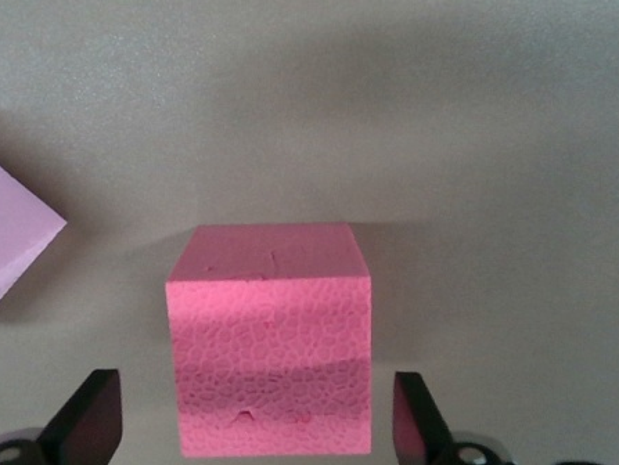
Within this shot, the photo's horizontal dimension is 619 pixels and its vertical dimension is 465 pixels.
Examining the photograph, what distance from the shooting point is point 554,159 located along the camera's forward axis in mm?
208

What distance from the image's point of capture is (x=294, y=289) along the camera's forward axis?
0.156 metres

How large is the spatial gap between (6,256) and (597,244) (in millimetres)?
217

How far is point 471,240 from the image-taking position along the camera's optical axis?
0.710 ft

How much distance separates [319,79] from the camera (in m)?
0.196

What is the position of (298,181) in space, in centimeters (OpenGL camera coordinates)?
(-0.4, 2.0, -20.7)

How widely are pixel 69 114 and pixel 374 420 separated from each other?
0.585 feet

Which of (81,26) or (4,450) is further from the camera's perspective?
(81,26)

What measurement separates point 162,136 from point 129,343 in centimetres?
8.9

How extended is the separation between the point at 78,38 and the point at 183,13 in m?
0.040

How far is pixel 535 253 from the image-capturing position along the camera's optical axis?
0.219 meters

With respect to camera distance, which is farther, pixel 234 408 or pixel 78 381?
pixel 78 381

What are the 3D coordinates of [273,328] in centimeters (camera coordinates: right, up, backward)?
(-1.1, -2.8, -15.9)

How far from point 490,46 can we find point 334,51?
0.188 feet

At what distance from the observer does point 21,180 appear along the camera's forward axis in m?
0.203

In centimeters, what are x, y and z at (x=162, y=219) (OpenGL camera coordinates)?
(-5.8, 0.5, -20.9)

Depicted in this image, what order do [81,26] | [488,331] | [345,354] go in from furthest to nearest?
[488,331], [81,26], [345,354]

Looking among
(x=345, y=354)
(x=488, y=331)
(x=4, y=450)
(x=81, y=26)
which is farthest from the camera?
(x=488, y=331)

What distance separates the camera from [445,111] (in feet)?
0.660

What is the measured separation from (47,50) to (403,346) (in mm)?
182

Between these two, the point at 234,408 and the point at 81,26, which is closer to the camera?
the point at 234,408

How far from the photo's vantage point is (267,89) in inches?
7.73

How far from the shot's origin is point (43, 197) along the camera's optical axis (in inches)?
8.06
